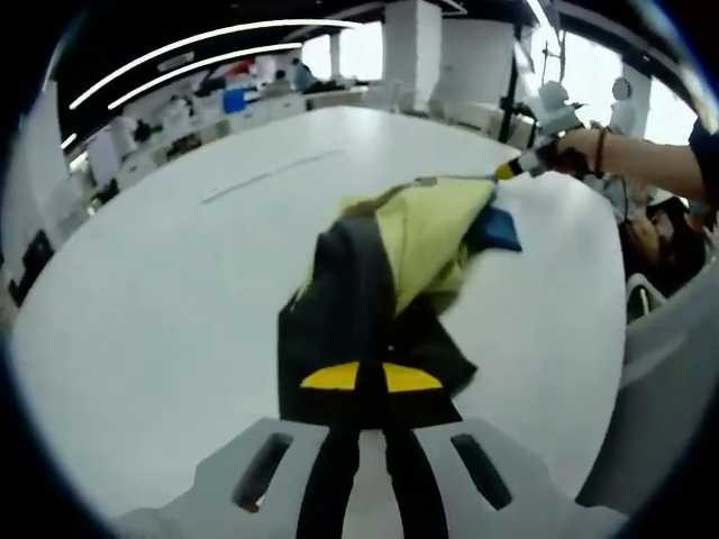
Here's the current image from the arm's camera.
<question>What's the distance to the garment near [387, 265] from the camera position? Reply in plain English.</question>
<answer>Approximately 15.0 centimetres.</answer>
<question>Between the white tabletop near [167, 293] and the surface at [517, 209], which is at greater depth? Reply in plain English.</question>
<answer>The farther one is the surface at [517, 209].</answer>
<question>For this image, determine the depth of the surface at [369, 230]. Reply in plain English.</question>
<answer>That's 17.1 centimetres.</answer>
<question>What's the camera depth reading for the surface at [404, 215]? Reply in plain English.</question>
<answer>Somewhere near 17.9 centimetres.</answer>
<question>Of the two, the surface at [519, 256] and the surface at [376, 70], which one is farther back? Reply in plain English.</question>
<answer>The surface at [376, 70] is deeper.</answer>
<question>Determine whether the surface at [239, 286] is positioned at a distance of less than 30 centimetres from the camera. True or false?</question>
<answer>true</answer>
